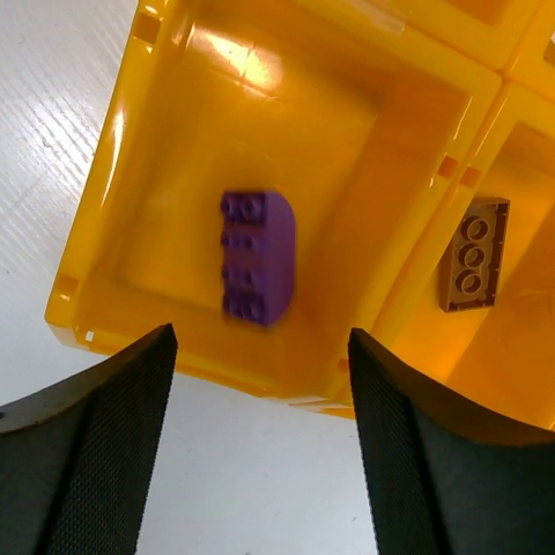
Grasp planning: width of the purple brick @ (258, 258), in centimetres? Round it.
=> It measures about 4 centimetres.
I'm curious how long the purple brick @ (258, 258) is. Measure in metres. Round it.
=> I'd say 0.07 metres.
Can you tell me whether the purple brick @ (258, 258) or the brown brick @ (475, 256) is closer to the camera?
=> The purple brick is closer.
